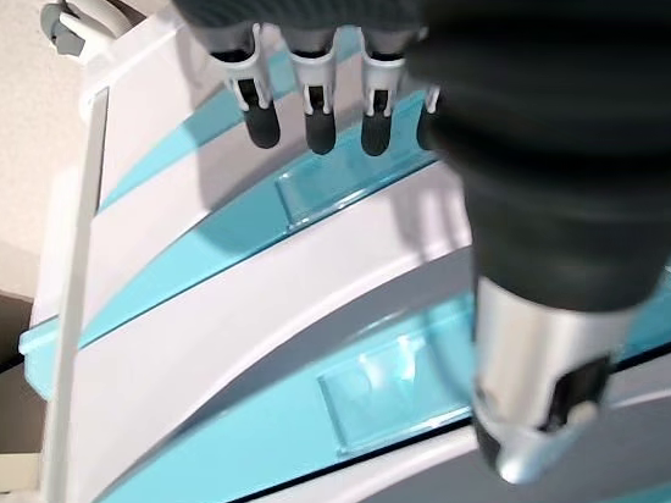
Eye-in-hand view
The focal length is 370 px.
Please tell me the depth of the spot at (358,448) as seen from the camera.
6.8 inches
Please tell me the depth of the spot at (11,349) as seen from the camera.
43.4 inches
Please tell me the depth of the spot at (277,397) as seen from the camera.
7.9 inches
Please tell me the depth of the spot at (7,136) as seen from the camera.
25.7 inches
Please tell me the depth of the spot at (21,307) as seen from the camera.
38.2 inches
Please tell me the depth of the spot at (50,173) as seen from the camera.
28.3 inches
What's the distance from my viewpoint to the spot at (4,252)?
32.6 inches
